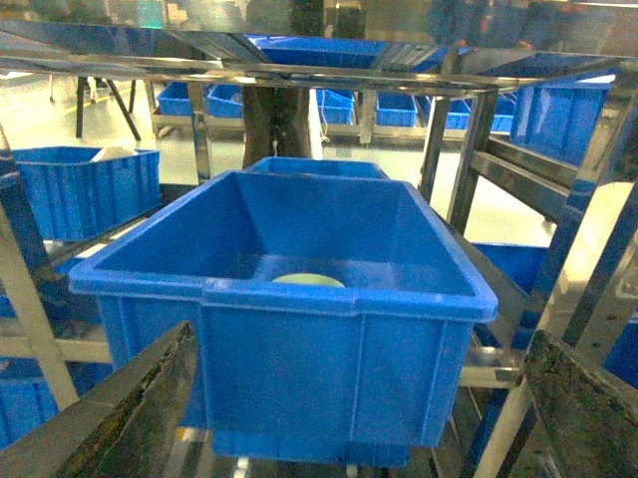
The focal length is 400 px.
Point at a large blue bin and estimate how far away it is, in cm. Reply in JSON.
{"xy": [355, 362], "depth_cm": 33.6}
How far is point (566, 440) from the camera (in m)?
0.084
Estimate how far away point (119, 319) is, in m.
0.330
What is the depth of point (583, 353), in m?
0.518
